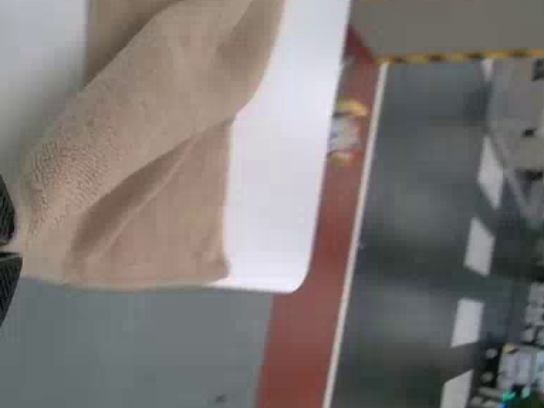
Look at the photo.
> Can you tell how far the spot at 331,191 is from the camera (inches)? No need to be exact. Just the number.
112
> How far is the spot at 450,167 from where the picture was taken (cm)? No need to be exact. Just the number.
517
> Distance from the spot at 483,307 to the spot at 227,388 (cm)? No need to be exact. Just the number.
670
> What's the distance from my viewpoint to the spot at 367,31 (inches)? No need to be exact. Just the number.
112
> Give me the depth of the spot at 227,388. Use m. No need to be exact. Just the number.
2.09
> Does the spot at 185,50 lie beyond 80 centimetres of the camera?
no
